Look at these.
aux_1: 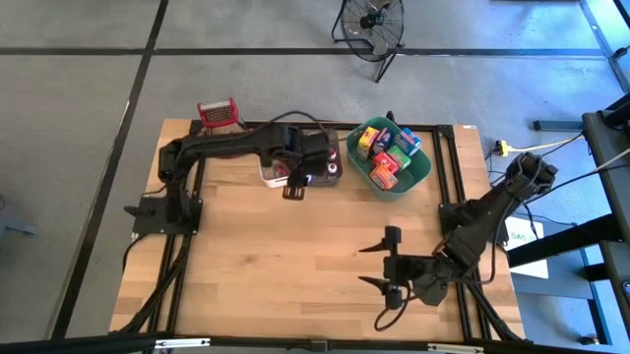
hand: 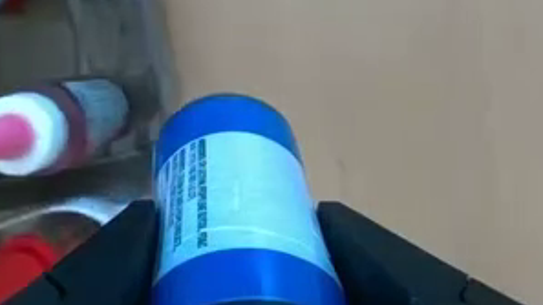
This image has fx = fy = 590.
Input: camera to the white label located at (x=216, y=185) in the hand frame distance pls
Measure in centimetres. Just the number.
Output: 9.7
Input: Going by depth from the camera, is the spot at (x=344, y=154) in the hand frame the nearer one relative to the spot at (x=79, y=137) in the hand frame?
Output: no
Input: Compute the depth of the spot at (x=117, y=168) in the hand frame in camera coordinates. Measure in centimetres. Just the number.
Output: 28.6
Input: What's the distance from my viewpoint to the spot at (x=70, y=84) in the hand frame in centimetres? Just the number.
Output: 21.7
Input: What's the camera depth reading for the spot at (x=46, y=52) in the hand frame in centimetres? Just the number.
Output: 27.8
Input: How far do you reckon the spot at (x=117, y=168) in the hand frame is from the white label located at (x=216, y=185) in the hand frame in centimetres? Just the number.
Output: 20.0
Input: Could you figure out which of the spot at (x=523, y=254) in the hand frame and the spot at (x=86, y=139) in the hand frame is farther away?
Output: spot at (x=523, y=254) in the hand frame
